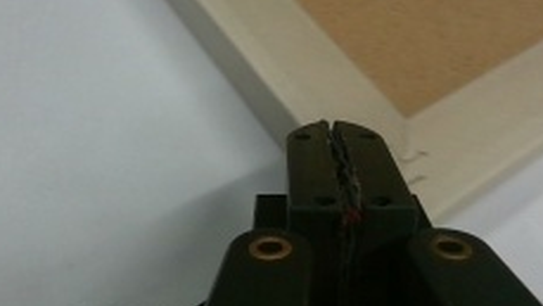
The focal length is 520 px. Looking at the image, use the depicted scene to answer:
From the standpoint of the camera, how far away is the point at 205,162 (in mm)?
123

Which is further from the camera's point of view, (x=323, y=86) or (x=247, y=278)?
(x=323, y=86)

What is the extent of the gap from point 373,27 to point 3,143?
4.43 inches

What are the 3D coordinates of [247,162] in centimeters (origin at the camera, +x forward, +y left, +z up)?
(12.2, 0.6, -0.2)

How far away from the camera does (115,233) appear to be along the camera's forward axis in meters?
0.126

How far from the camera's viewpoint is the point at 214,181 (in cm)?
11.9

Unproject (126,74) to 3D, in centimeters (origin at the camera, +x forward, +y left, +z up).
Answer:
(15.0, 4.2, 2.3)

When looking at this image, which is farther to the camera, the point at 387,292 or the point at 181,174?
the point at 181,174

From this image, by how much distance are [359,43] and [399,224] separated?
3.68 inches

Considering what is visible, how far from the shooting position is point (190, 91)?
13.9 cm

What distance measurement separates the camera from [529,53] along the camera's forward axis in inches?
5.60

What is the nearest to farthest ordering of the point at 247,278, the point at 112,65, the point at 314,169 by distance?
the point at 247,278 < the point at 314,169 < the point at 112,65

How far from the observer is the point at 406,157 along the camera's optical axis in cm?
11.5

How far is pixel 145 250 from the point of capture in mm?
124

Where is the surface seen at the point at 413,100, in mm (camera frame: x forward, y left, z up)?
(142, -40, 14)

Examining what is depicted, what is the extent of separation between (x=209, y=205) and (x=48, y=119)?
58 mm

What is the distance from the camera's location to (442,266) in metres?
0.067

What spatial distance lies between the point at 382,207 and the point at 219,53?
0.082 metres

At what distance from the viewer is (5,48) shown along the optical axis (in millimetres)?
153

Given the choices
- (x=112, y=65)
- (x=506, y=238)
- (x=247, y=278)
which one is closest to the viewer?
(x=247, y=278)

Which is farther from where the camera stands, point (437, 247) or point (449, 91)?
point (449, 91)

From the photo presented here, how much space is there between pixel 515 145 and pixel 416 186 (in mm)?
30
